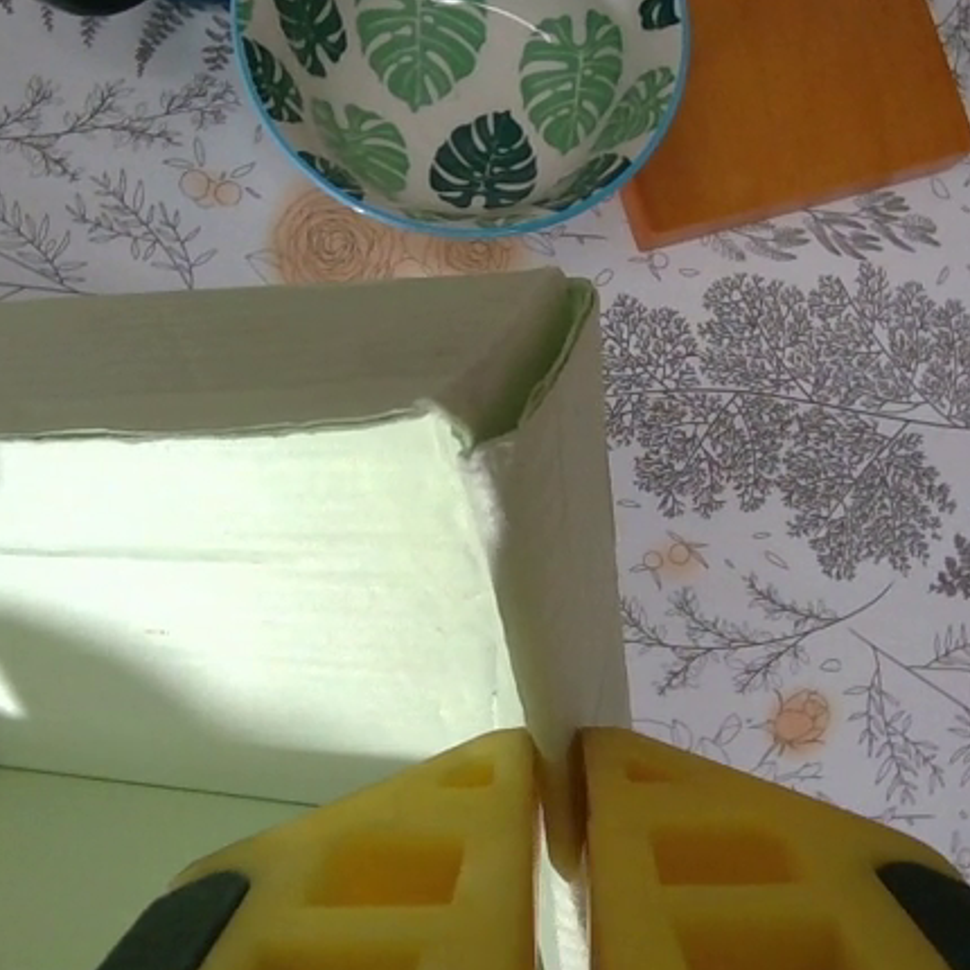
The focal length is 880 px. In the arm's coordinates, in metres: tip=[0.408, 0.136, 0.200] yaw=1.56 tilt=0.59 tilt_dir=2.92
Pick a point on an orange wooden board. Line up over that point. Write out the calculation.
Orange wooden board: pixel (790, 57)
Going straight down, the gripper lands at: (473, 636)
Gap right in the image ≈ 0.106 m
Gap up in the image ≈ 0.186 m
Image right, in the arm's axes = (cos(yaw), sin(yaw)) = (cos(1.56), sin(1.56)) = (0.011, 1.000)
Image up, in the arm's axes = (-sin(yaw), cos(yaw)) = (-1.000, 0.011)
Move = gap right × image right + gap up × image up = 0.106 × (0.011, 1.000) + 0.186 × (-1.000, 0.011) = (-0.185, 0.108) m
Target = tip + move = (0.408, 0.136) + (-0.185, 0.108) = (0.223, 0.244) m
Length of the move = √((-0.185)² + 0.108²) = 0.214 m
Lined up before the move (within 0.02 m)? 0.214 ≥ 0.02, so no
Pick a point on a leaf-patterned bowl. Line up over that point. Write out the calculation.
Leaf-patterned bowl: pixel (463, 57)
Going straight down, the gripper lands at: (473, 636)
Gap right in the image ≈ -0.002 m
Gap up in the image ≈ 0.183 m
Image right, in the arm's axes = (cos(yaw), sin(yaw)) = (cos(1.56), sin(1.56)) = (0.011, 1.000)
Image up, in the arm's axes = (-sin(yaw), cos(yaw)) = (-1.000, 0.011)
Move = gap right × image right + gap up × image up = -0.002 × (0.011, 1.000) + 0.183 × (-1.000, 0.011) = (-0.183, 0.000) m
Target = tip + move = (0.408, 0.136) + (-0.183, 0.000) = (0.225, 0.136) m
Length of the move = √((-0.183)² + 0.000²) = 0.183 m
Lined up before the move (within 0.02 m)? 0.183 ≥ 0.02, so no
